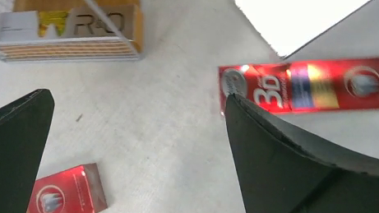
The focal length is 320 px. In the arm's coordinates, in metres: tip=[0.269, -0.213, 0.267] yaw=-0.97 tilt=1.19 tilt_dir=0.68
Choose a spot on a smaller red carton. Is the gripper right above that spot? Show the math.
Smaller red carton: at (64, 199)
Going straight down, the gripper lands at: (187, 138)
Error right in the picture ≈ -0.133 m
Error up in the picture ≈ -0.069 m
Picture right, in the arm's axes = (cos(yaw), sin(yaw)) = (cos(-0.97), sin(-0.97)) = (0.565, -0.825)
Picture up, in the arm's axes = (-sin(yaw), cos(yaw)) = (0.825, 0.565)
Move = error right × picture right + error up × picture up = -0.133 × (0.565, -0.825) + (-0.069) × (0.825, 0.565) = (-0.132, 0.071) m
Goal = tip + move = (0.269, -0.213) + (-0.132, 0.071) = (0.137, -0.142) m
Length of the move = √((-0.132)² + 0.071²) = 0.150 m
Lined up (within 0.02 m)? 0.150 ≥ 0.02, so no
